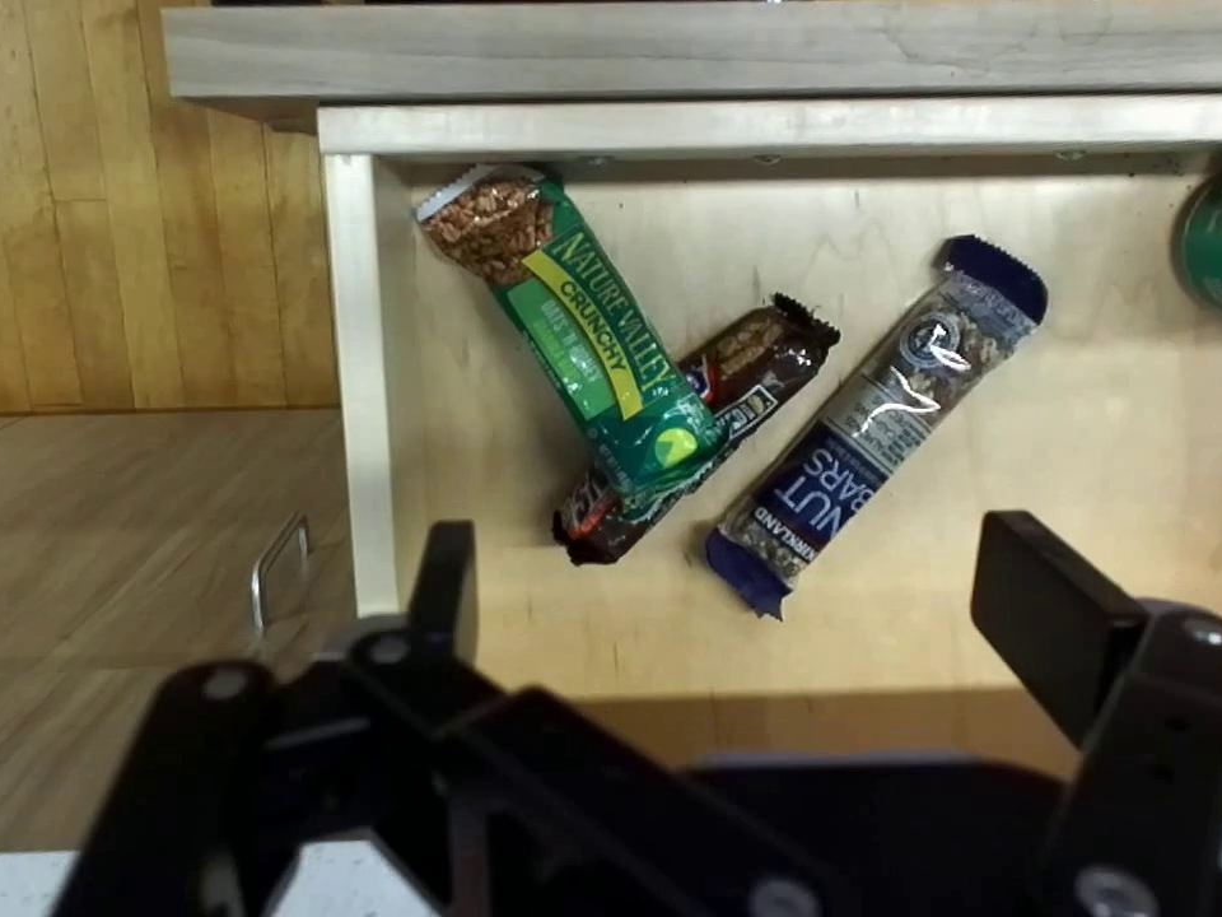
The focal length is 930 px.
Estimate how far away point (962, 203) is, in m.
0.350
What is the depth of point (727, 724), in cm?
39.3
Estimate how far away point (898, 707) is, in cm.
39.5
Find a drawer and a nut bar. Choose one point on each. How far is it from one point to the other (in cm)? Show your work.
Drawer: pixel (1134, 434), depth ~ 37.2 cm
Nut bar: pixel (970, 320), depth ~ 34.4 cm
Gap in the image plane ~ 8.8 cm
Depth gap = 37.2 - 34.4 = 2.8 cm
Total distance = sqrt(gap in the image plane**2 + depth gap**2) = sqrt(8.8**2 + 2.8**2) = 9.2 cm
